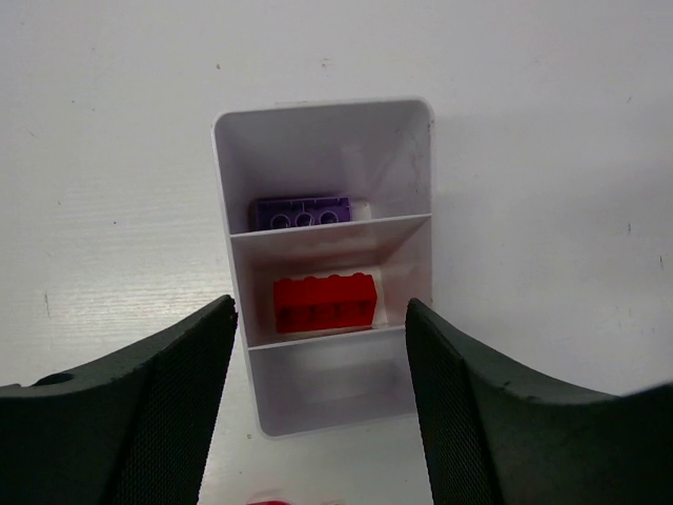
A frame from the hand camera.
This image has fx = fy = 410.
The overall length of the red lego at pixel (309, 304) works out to 6 centimeters.
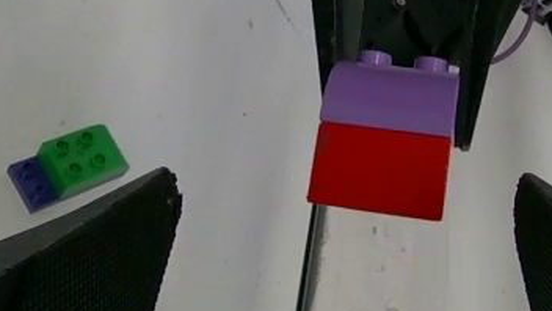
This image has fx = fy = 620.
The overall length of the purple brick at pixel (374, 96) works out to 3 centimeters.
